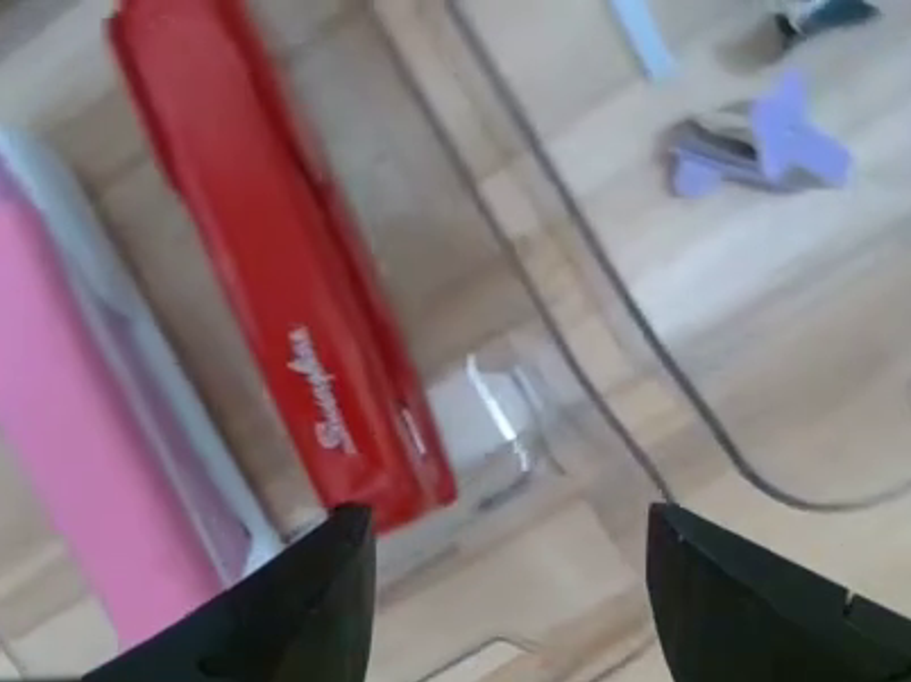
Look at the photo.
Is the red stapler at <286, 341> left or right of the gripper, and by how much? About 55 millimeters to the left.
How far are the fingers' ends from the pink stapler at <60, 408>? Around 141 millimeters, I'd say.
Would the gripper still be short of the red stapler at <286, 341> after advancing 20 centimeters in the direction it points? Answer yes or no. no
